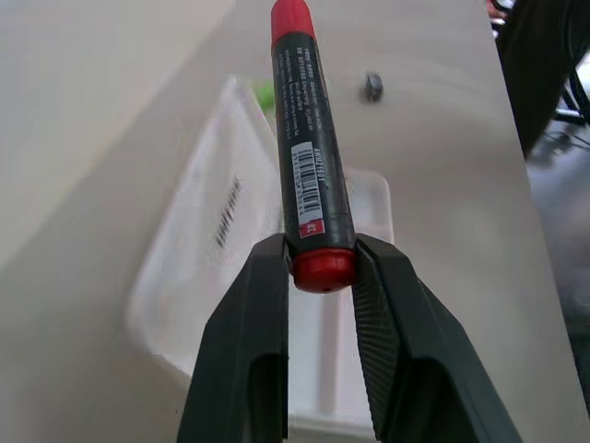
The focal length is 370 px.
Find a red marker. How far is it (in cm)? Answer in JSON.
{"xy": [316, 209], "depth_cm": 9.8}
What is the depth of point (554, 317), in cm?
25.1
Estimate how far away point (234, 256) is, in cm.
21.1
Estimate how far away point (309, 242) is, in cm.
9.4
